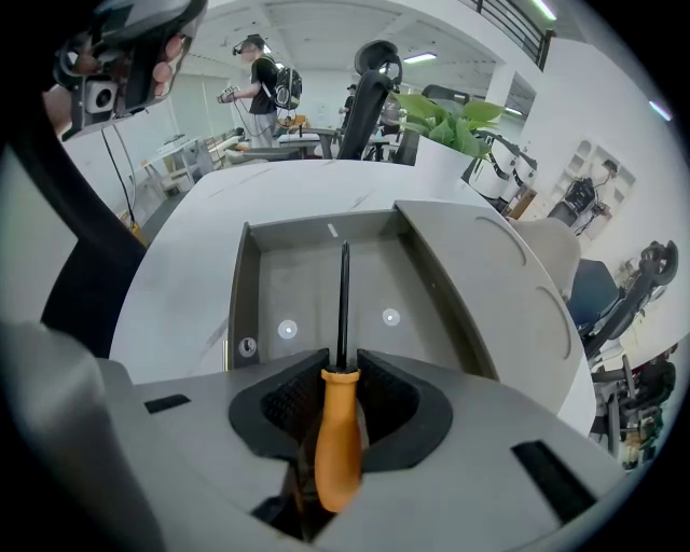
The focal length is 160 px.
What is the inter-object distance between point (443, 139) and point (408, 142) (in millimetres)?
1189

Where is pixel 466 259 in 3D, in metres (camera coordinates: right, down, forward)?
(0.116, -0.012, 0.134)

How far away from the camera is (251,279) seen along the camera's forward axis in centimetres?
12.5

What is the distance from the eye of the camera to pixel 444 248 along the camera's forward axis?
0.455 feet

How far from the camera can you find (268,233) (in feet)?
0.484

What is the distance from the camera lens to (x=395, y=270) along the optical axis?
0.539 ft

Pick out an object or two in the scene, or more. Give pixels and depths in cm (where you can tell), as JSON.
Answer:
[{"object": "thin black shaft", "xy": [345, 295]}, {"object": "open grey container", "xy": [286, 275], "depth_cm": 15.1}, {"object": "orange handle", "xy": [336, 442]}]

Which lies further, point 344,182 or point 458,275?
point 344,182

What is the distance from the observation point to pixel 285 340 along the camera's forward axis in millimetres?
119

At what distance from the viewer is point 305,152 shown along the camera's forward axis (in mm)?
1918

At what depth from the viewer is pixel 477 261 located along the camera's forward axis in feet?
0.438

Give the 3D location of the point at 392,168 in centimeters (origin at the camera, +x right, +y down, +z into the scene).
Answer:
(11.8, -25.2, 35.1)

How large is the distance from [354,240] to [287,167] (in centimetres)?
26.0

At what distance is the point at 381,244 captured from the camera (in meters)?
0.184

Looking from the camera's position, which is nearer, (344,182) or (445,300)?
(445,300)

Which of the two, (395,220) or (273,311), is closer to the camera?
(273,311)

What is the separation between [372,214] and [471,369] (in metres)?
0.179

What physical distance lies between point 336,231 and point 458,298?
0.131 meters
